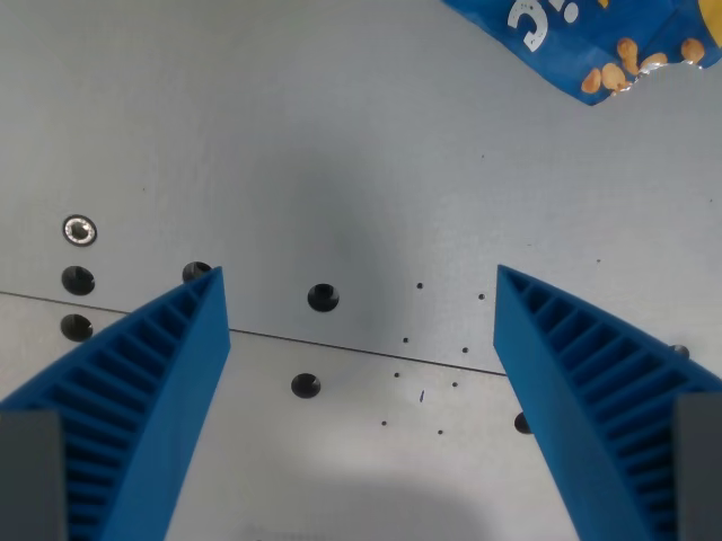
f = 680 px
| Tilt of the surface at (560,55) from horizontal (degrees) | 12 degrees |
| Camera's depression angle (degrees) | 65 degrees |
